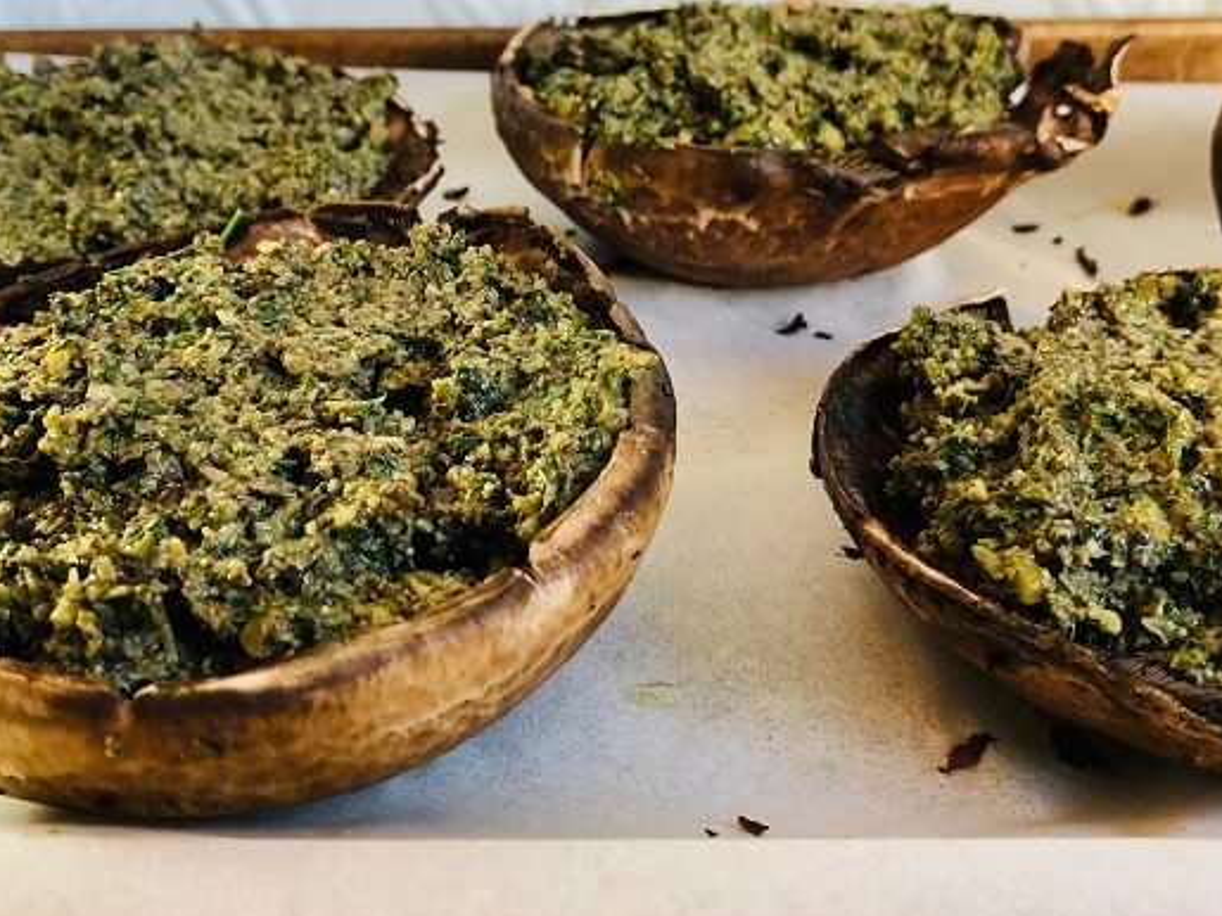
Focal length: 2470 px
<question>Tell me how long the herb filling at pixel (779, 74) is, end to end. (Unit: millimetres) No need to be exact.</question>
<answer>roughly 86 mm</answer>
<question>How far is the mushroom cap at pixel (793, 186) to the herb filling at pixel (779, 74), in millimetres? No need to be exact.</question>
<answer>roughly 25 mm</answer>
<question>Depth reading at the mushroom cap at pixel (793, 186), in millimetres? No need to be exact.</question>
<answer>roughly 411 mm</answer>
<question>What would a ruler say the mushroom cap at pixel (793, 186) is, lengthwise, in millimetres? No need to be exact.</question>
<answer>roughly 96 mm</answer>
